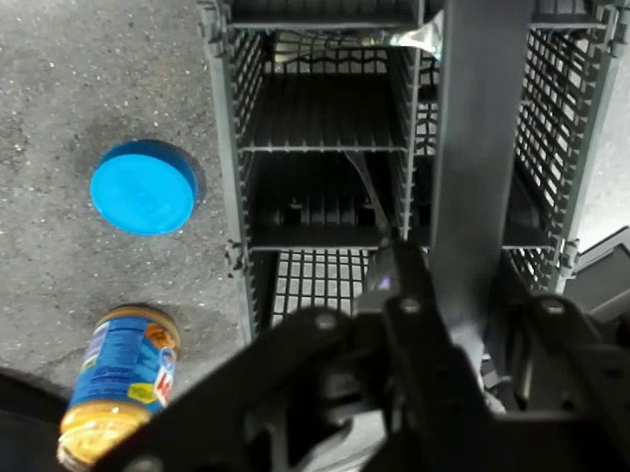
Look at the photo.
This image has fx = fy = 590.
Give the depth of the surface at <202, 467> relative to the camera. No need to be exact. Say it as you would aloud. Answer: Three inches.
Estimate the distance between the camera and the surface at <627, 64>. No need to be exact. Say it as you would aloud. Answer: Fifteen inches.
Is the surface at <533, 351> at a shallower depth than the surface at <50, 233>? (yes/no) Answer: Yes.
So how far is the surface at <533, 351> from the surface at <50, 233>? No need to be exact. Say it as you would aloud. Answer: Seventeen inches.
